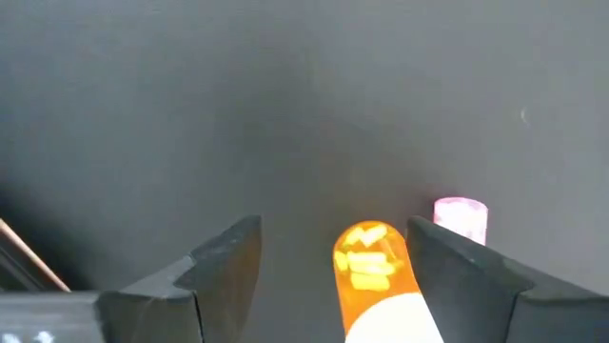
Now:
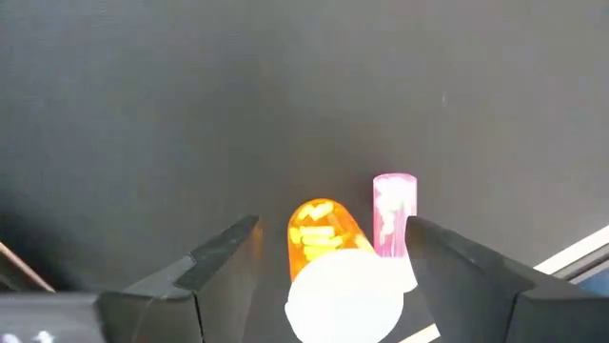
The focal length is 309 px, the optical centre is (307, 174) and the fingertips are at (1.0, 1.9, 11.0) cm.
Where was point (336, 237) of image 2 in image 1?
[388, 265]
